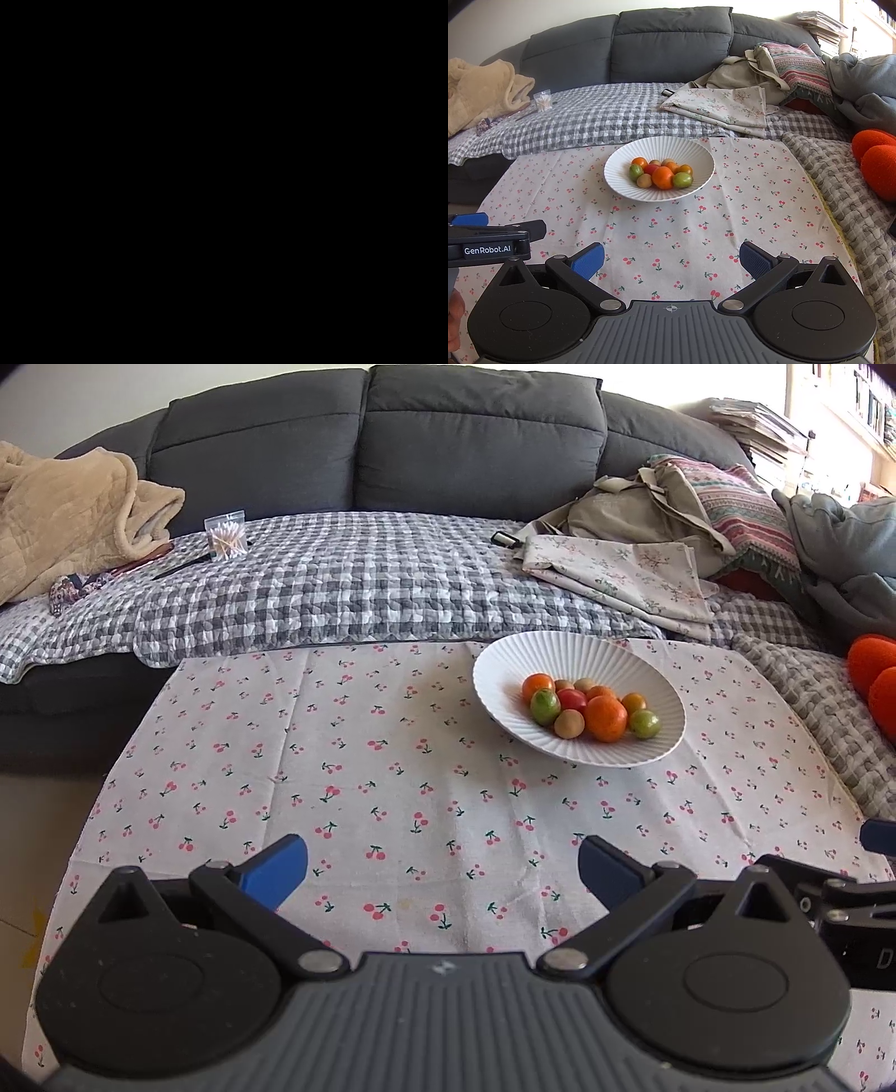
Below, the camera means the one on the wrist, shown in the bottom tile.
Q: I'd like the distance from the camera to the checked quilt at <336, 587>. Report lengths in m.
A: 0.500
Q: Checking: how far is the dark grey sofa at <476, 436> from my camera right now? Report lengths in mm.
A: 773
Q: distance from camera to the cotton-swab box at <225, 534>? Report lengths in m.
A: 0.568
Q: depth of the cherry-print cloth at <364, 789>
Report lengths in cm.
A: 33.7
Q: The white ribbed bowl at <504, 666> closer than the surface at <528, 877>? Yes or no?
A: no
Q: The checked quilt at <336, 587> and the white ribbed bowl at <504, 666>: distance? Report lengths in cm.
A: 24.6
